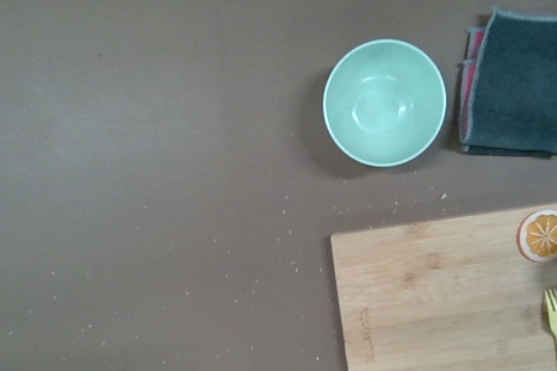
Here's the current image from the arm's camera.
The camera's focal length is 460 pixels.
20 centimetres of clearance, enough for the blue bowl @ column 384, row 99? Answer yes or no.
Yes

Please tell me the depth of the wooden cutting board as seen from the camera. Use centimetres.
52.9

